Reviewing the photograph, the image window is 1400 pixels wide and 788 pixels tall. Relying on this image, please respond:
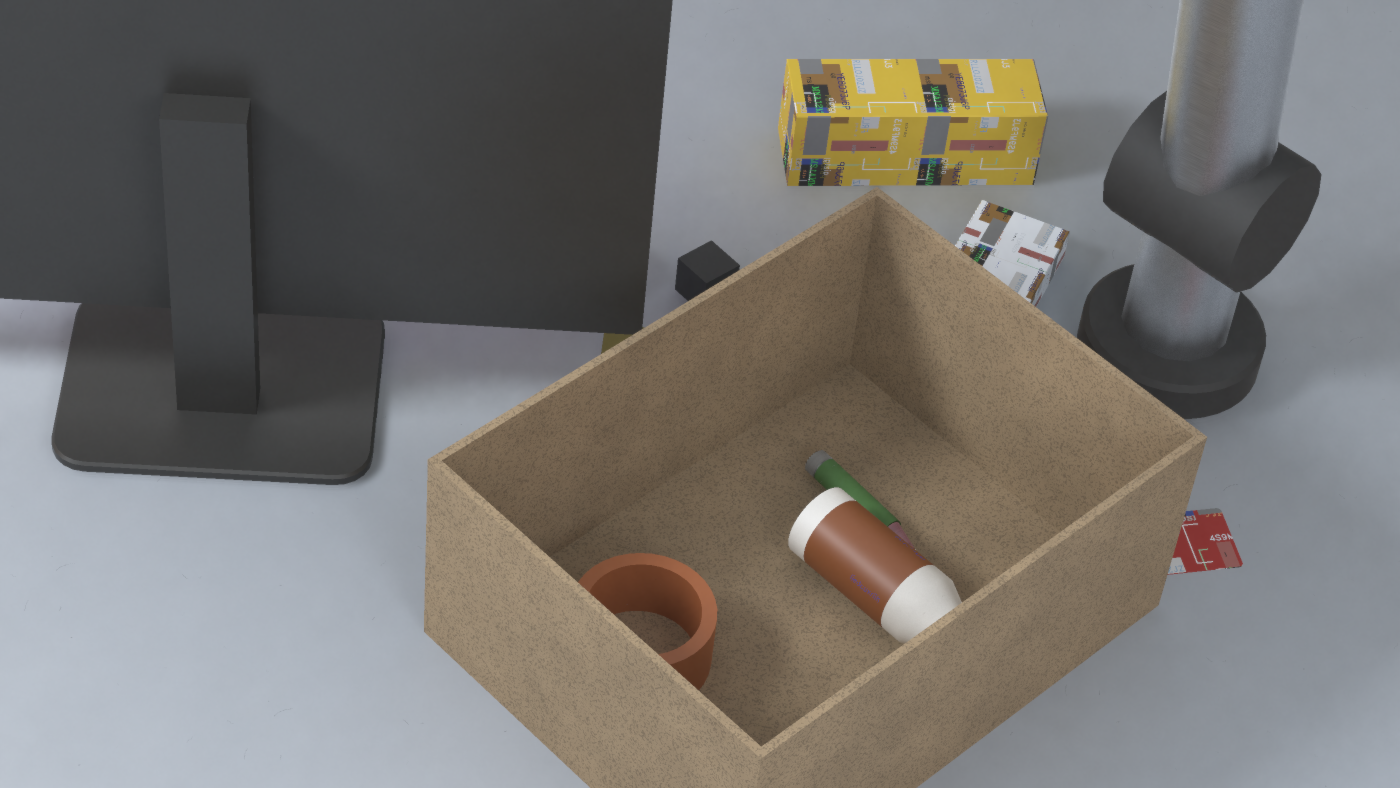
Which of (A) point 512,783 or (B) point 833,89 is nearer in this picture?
(A) point 512,783

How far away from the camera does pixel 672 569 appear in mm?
2063

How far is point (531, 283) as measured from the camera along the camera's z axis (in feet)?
6.980

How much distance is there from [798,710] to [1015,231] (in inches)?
18.61

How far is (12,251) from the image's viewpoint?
210.7cm

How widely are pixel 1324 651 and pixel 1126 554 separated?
7.18 inches

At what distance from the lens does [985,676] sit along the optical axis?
1.991m

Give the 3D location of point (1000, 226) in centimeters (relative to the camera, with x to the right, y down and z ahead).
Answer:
(22.5, -12.5, 234.8)

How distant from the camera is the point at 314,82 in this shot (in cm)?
199.8

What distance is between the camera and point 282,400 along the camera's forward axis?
219.5cm

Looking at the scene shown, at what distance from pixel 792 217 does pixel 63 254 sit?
1.861 ft

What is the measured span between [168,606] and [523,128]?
15.53 inches

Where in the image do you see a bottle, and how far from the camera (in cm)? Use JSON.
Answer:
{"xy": [871, 565], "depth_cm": 207.7}

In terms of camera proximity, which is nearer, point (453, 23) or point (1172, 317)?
point (453, 23)

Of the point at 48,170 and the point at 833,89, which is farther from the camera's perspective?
the point at 833,89

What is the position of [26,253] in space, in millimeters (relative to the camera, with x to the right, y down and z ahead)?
(-452, -94, 2109)

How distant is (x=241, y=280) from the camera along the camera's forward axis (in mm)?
2089

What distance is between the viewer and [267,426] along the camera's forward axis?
217.7 cm

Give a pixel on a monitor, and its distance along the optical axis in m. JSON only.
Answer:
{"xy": [311, 205], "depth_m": 2.076}
